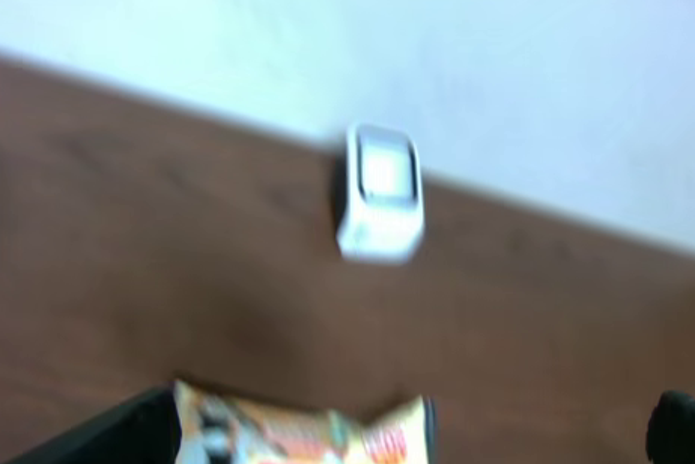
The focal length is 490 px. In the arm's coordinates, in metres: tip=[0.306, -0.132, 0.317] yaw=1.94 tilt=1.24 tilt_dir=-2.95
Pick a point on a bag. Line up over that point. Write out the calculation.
Bag: at (304, 454)
Spot straight below the gripper: below the image
Offset right in the image ≈ 0.064 m
Offset up in the image ≈ 0.093 m
Image right, in the arm's axes = (cos(yaw), sin(yaw)) = (cos(1.94), sin(1.94)) = (-0.361, 0.933)
Image up, in the arm's axes = (-sin(yaw), cos(yaw)) = (-0.933, -0.361)
Move = offset right * image right + offset up * image up = 0.064 * (-0.361, 0.933) + 0.093 * (-0.933, -0.361) = (-0.110, 0.026) m
Goal = tip + move = (0.306, -0.132) + (-0.110, 0.026) = (0.196, -0.106) m
Distance to move = sqrt((-0.110)^2 + 0.026^2) = 0.113 m
Lined up to begin with (within 0.02 m)? 0.113 >= 0.02, so no
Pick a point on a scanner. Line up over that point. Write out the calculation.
Scanner: at (381, 190)
Spot straight below the gripper: below the image
Offset right in the image ≈ 0.090 m
Offset up in the image ≈ 0.354 m
Image right, in the arm's axes = (cos(yaw), sin(yaw)) = (cos(1.94), sin(1.94)) = (-0.361, 0.933)
Image up, in the arm's axes = (-sin(yaw), cos(yaw)) = (-0.933, -0.361)
Move = offset right * image right + offset up * image up = 0.090 * (-0.361, 0.933) + 0.354 * (-0.933, -0.361) = (-0.363, -0.044) m
Goal = tip + move = (0.306, -0.132) + (-0.363, -0.044) = (-0.057, -0.176) m
Distance to move = sqrt((-0.363)^2 + (-0.044)^2) = 0.366 m
Lined up to begin with (within 0.02 m)? 0.366 >= 0.02, so no
